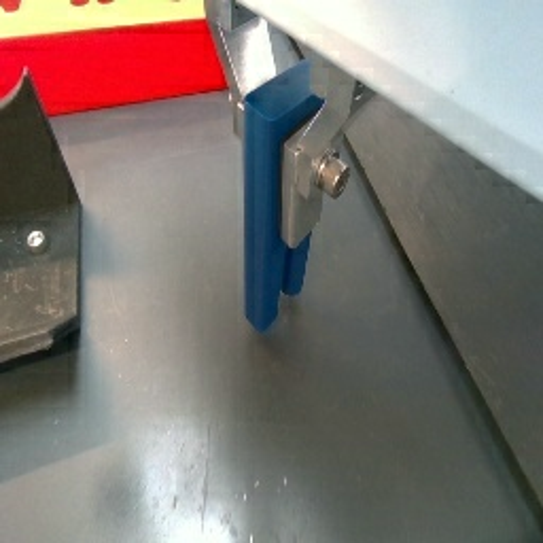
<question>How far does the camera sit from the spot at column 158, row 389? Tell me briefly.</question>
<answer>Close to 0.176 m.</answer>
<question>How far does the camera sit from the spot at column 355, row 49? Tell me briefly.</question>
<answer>Close to 0.073 m.</answer>
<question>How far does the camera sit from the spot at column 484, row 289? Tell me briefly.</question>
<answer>Close to 0.184 m.</answer>
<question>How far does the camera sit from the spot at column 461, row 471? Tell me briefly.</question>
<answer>Close to 0.166 m.</answer>
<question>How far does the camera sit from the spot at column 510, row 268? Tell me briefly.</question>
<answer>Close to 0.177 m.</answer>
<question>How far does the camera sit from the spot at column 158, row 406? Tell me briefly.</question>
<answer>Close to 0.173 m.</answer>
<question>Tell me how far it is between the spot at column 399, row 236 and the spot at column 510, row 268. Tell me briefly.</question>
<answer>Best guess: 0.065 m.</answer>
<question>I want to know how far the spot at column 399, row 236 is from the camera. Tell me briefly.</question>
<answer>Roughly 0.225 m from the viewpoint.</answer>
